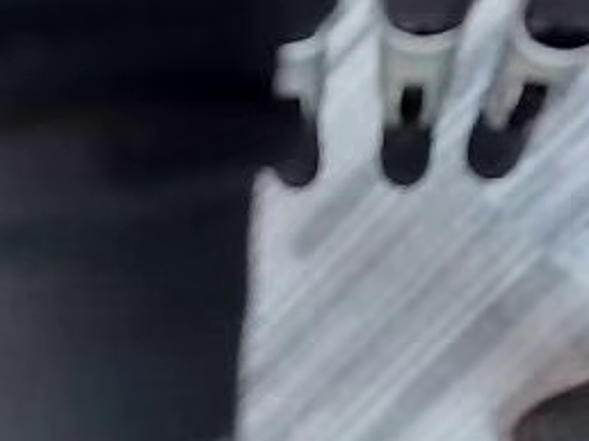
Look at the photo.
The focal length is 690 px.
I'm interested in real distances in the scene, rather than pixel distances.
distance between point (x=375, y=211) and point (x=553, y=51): 0.45 m
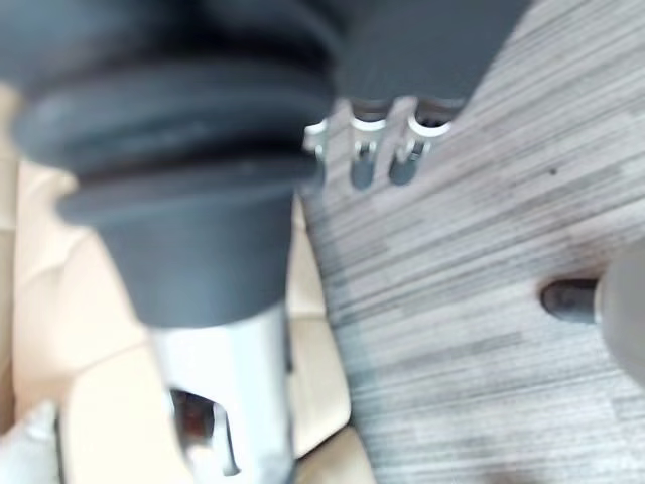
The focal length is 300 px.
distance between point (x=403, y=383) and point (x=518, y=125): 0.52 m
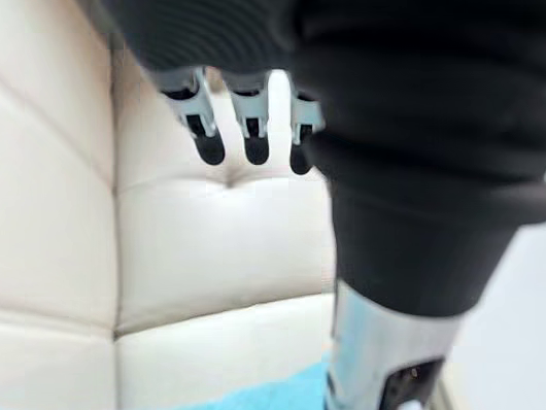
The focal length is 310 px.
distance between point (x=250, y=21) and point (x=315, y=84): 0.02 m
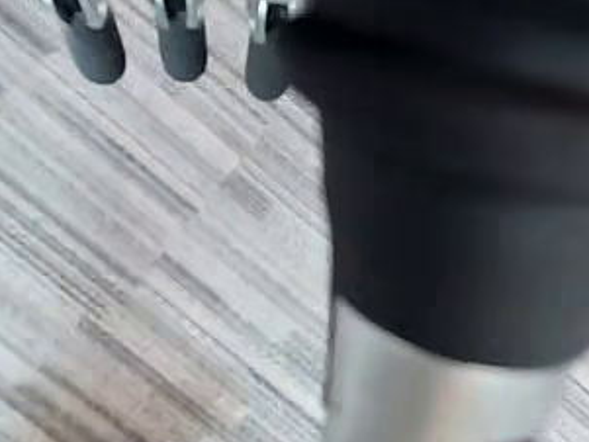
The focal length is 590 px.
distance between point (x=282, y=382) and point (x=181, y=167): 0.23 m
